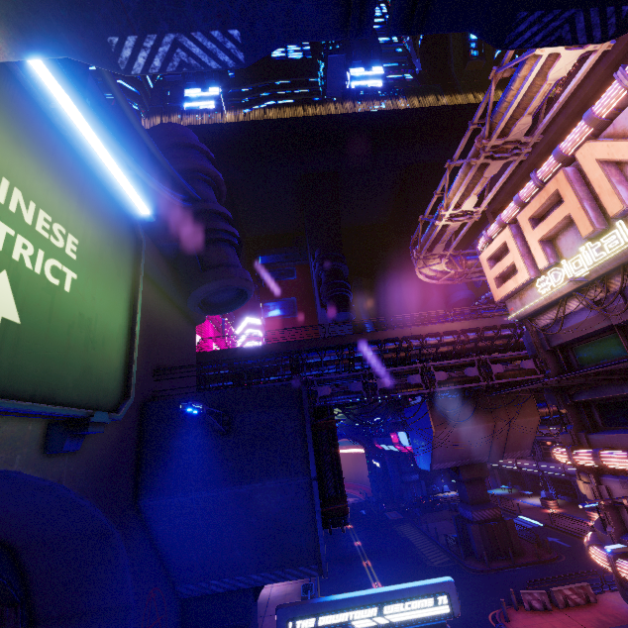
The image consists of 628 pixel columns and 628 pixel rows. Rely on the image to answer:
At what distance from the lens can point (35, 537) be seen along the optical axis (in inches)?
297

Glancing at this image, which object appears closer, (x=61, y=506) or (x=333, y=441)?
(x=61, y=506)

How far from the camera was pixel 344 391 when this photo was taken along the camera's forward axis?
26.6 metres

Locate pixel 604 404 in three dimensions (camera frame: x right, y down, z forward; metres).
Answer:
(14.62, 4.55, 15.93)

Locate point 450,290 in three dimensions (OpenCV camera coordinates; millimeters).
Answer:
(27844, -4778, 64829)

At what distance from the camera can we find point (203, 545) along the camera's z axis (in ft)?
31.9

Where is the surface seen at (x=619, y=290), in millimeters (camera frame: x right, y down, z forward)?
(12743, -975, 13223)

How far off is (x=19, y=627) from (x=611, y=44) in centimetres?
2559

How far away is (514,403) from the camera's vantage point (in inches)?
1155

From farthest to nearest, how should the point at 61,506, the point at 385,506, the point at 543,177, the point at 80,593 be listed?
the point at 385,506 > the point at 543,177 > the point at 80,593 > the point at 61,506

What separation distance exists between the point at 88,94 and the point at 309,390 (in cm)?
2248

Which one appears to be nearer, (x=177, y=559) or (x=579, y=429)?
(x=177, y=559)

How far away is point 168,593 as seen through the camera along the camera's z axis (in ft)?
32.8

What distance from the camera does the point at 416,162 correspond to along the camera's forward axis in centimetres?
7385

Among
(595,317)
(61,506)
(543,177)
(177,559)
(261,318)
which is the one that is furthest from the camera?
(261,318)

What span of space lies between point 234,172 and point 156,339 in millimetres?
68151

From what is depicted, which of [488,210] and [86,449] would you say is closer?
[86,449]

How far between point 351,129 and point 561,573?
77504mm

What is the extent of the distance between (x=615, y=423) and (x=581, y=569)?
17.7 m

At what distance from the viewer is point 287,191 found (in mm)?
77022

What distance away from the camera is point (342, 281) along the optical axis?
65.5m

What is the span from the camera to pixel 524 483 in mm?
49147

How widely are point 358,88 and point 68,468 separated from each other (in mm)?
95329
